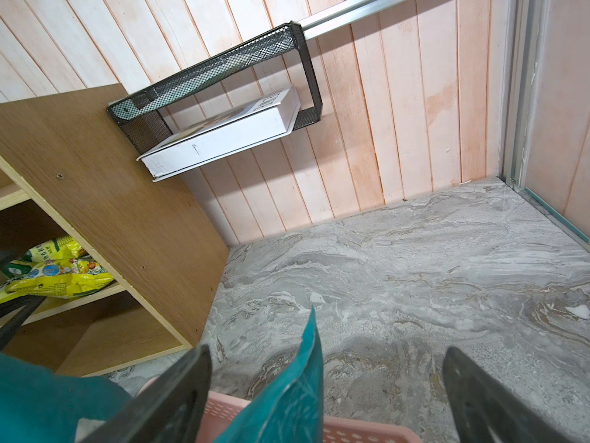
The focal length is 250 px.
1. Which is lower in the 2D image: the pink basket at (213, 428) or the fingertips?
The pink basket at (213, 428)
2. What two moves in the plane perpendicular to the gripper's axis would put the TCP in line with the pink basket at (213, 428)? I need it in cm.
13.5 centimeters to the left, then 25.1 centimeters down
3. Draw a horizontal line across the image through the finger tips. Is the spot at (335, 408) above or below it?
Below
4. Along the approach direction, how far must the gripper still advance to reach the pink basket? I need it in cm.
About 9.6 centimeters
